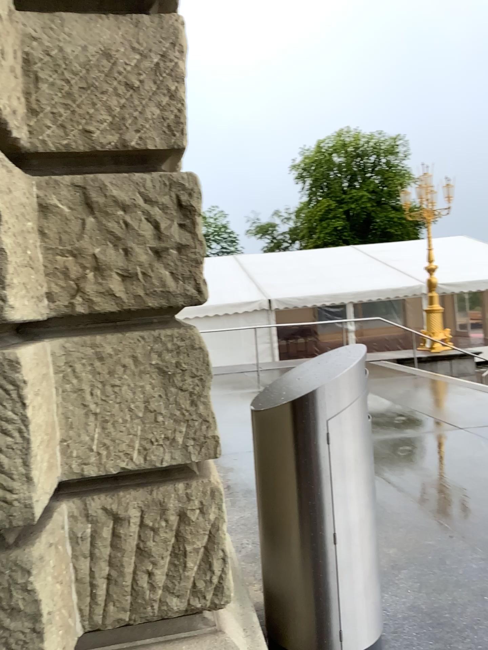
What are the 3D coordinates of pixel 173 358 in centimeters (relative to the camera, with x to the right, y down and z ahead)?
(-23, 11, 177)

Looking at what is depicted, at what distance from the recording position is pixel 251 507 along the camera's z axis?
411 centimetres

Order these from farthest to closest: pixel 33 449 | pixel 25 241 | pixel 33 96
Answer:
1. pixel 33 96
2. pixel 25 241
3. pixel 33 449

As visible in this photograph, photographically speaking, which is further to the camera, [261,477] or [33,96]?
[261,477]

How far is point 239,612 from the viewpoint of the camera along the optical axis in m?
2.03

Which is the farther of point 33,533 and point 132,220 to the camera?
point 132,220

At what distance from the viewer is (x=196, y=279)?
1.77 m

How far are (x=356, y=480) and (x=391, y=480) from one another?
223 cm

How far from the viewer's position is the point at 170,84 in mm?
1728

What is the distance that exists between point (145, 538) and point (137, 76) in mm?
1469

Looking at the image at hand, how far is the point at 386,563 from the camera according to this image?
2.98 m

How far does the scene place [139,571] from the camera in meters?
1.75

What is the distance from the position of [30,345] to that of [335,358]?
122 centimetres

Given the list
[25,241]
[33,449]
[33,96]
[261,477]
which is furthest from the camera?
[261,477]

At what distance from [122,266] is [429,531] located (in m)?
2.65

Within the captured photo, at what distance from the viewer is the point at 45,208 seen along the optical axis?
1693 millimetres

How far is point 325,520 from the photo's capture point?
2.09 metres

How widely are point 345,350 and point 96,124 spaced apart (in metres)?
1.26

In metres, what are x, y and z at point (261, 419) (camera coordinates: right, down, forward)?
(0.07, 0.39, 2.20)

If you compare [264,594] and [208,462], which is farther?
[264,594]

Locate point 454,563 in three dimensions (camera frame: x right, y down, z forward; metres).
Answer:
(1.14, 1.30, 2.94)

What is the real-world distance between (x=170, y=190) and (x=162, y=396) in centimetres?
66

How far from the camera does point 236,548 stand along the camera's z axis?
3359 millimetres
